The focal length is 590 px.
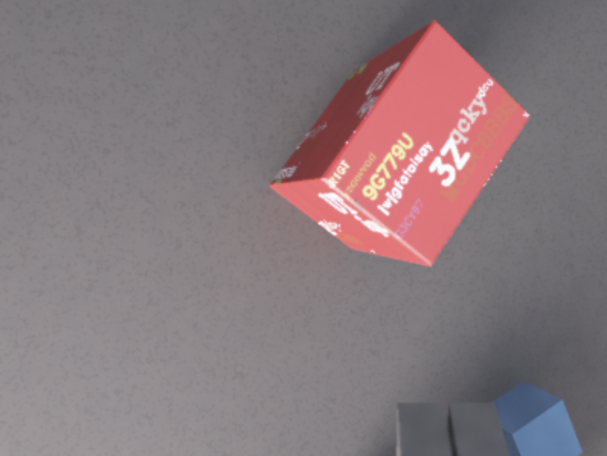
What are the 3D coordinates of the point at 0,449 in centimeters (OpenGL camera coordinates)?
(-10.9, -8.1, -22.4)

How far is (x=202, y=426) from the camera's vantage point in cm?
24.2

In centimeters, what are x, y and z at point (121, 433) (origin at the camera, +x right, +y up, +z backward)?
(-7.0, -8.1, -23.4)

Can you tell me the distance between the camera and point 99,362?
0.231 m

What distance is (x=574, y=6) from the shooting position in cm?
27.8

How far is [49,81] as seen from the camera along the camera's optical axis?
0.224 metres

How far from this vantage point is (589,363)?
290 mm

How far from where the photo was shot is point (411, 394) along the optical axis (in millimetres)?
265

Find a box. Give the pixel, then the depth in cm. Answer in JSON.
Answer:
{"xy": [403, 148], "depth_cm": 17.7}

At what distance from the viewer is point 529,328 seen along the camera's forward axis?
28.0 cm

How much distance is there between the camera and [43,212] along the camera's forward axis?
0.737 ft

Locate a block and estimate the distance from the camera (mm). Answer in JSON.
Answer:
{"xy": [536, 432], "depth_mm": 249}

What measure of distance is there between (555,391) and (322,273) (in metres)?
0.142
